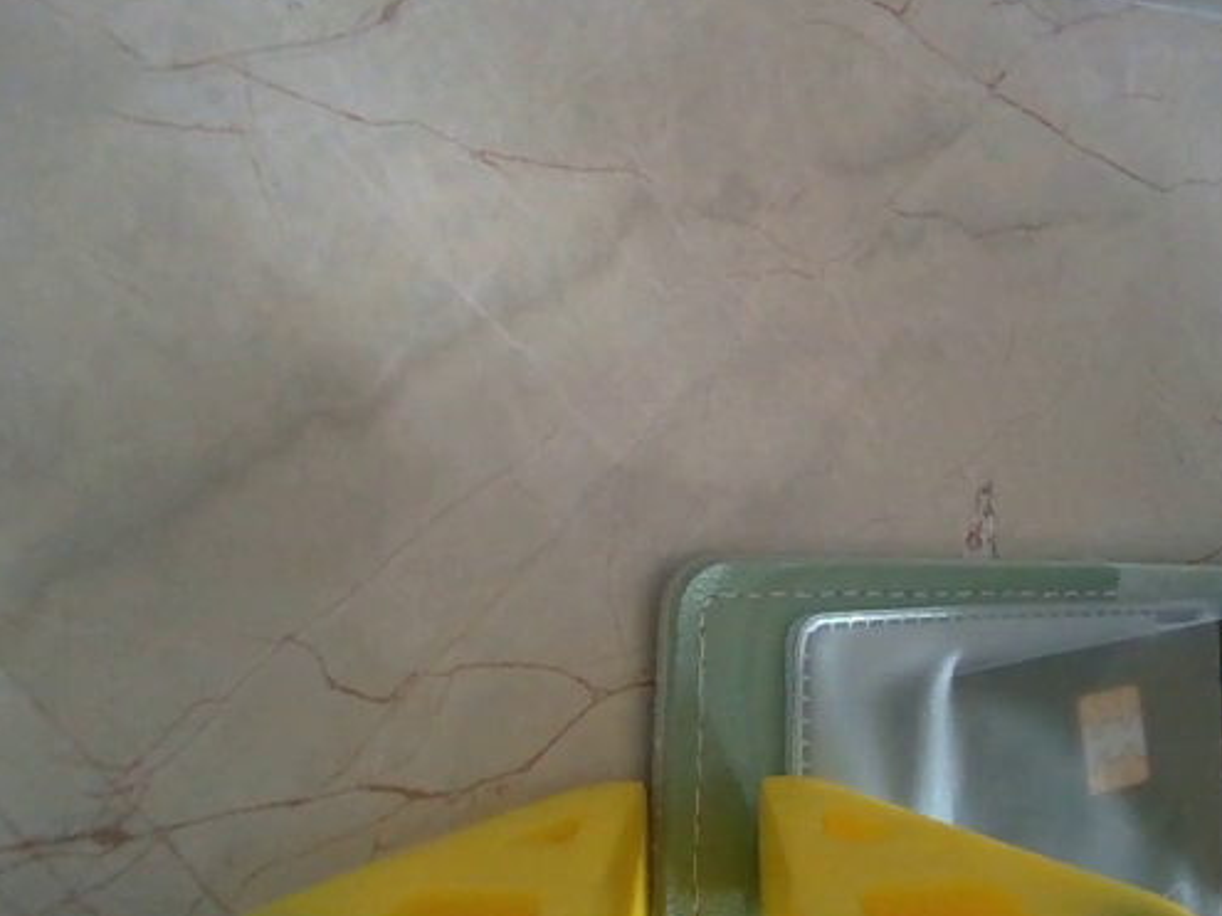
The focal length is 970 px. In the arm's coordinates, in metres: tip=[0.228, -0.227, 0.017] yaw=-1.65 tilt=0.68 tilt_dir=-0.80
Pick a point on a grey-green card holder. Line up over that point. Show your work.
Grey-green card holder: at (731, 657)
Going straight down, the gripper lands at: (700, 829)
Offset right in the image ≈ 0.004 m
Offset up in the image ≈ 0.015 m
Image right, in the arm's axes = (cos(yaw), sin(yaw)) = (cos(-1.65), sin(-1.65)) = (-0.079, -0.997)
Image up, in the arm's axes = (-sin(yaw), cos(yaw)) = (0.997, -0.079)
Move = offset right · image right + offset up · image up = 0.004 · (-0.079, -0.997) + 0.015 · (0.997, -0.079) = (0.015, -0.005) m
New position = tip + move = (0.228, -0.227) + (0.015, -0.005) = (0.243, -0.232) m
Distance to move = √(0.015² + (-0.005)²) = 0.016 m
Lined up already (within 0.02 m)? 0.016 < 0.02, so yes
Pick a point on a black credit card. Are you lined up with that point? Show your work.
Black credit card: at (1151, 719)
Going straight down, the gripper lands at: (700, 829)
Offset right in the image ≈ 0.060 m
Offset up in the image ≈ 0.004 m
Image right, in the arm's axes = (cos(yaw), sin(yaw)) = (cos(-1.65), sin(-1.65)) = (-0.079, -0.997)
Image up, in the arm's axes = (-sin(yaw), cos(yaw)) = (0.997, -0.079)
Move = offset right · image right + offset up · image up = 0.060 · (-0.079, -0.997) + 0.004 · (0.997, -0.079) = (-0.001, -0.060) m
New position = tip + move = (0.228, -0.227) + (-0.001, -0.060) = (0.227, -0.287) m
Distance to move = √((-0.001)² + (-0.060)²) = 0.060 m
Lined up (within 0.02 m)? 0.060 ≥ 0.02, so no
